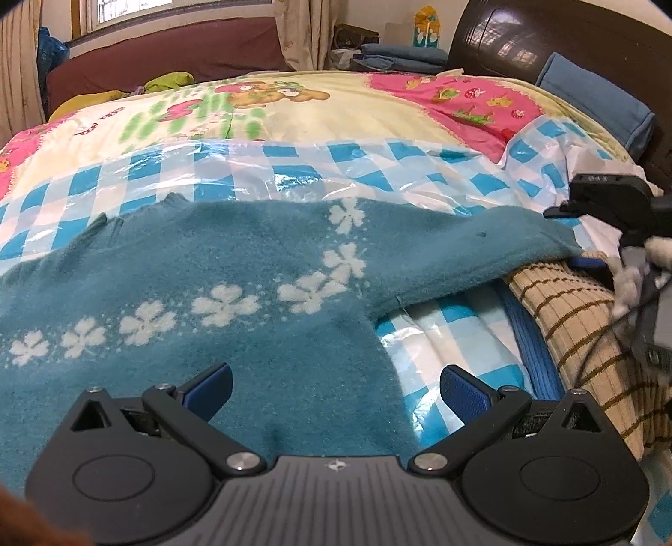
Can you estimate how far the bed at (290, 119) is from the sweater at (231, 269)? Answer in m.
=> 0.471 metres
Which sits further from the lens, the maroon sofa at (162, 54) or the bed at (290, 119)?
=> The maroon sofa
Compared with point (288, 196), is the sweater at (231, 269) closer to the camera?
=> Yes
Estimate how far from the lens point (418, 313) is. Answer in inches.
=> 10.9 inches
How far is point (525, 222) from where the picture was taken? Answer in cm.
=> 32.3 centimetres
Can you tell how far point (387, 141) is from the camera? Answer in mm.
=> 561 millimetres
